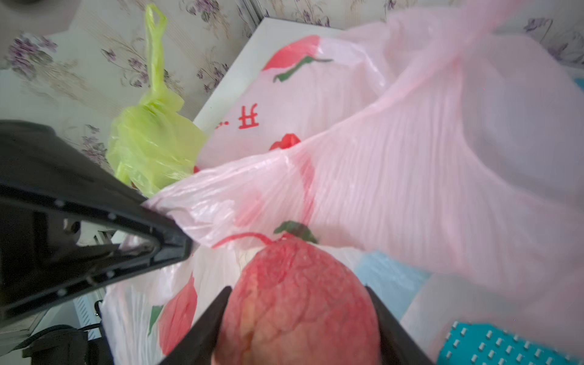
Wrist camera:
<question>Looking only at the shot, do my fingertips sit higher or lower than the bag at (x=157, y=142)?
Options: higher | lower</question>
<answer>lower</answer>
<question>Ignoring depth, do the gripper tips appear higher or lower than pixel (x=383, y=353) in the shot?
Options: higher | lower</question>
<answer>higher</answer>
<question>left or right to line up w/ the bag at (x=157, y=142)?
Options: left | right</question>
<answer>left</answer>
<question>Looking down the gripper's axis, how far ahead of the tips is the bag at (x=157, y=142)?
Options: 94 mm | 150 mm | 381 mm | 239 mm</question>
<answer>239 mm</answer>
